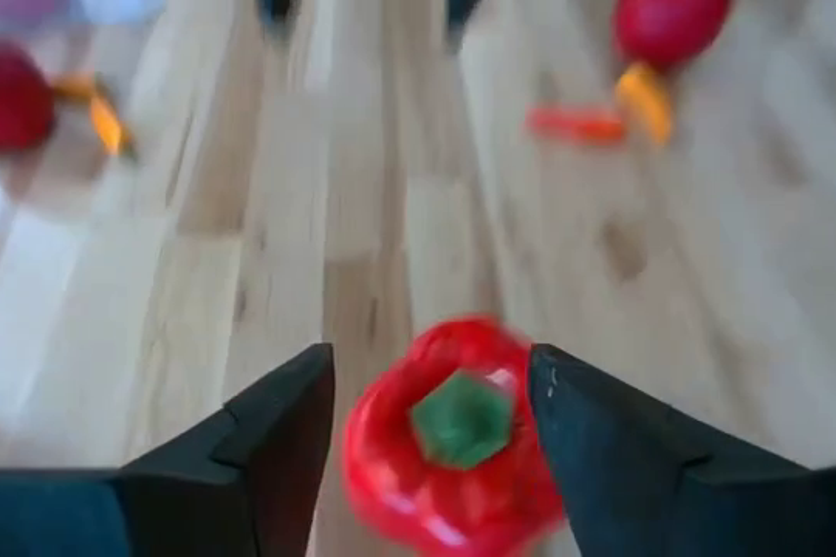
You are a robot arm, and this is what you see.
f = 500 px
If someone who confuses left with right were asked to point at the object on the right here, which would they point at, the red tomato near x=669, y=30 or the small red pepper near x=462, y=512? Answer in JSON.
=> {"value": "the small red pepper"}
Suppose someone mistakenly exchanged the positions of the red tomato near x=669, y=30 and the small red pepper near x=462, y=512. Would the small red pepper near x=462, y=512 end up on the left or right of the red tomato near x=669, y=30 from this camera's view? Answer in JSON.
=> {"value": "right"}
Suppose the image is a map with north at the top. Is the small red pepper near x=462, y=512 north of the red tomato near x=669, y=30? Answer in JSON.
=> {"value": "no"}
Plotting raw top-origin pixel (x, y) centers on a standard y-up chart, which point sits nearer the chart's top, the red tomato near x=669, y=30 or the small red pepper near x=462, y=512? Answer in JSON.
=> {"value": "the small red pepper"}
